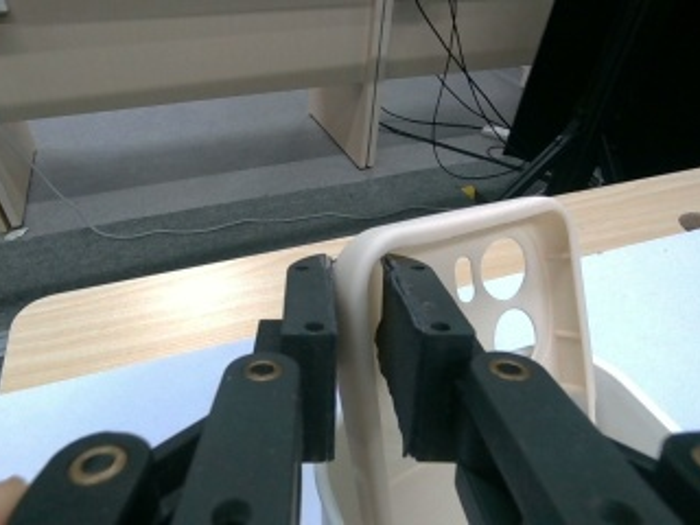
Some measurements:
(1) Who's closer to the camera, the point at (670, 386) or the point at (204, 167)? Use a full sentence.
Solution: Of the two, the point at (670, 386) and the point at (204, 167), the one nearest the camera is the point at (670, 386).
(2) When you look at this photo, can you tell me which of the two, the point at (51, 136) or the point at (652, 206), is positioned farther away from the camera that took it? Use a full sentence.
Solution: Of the two, the point at (51, 136) and the point at (652, 206), the farther is the point at (51, 136).
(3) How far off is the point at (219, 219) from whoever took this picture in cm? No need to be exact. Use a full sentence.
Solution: From the lens, the point at (219, 219) is about 143cm away.
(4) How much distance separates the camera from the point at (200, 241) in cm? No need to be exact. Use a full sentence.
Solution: The distance from the camera to the point at (200, 241) comes out to 134cm.
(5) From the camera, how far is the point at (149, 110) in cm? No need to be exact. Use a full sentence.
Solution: From where the picture was taken, the point at (149, 110) is about 201cm away.
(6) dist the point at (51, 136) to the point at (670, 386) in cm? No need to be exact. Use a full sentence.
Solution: Measured in 3D, the distance from the point at (51, 136) to the point at (670, 386) is 209cm.
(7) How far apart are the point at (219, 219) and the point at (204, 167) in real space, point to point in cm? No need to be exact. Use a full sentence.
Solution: The straight-line distance between the point at (219, 219) and the point at (204, 167) is 34cm.
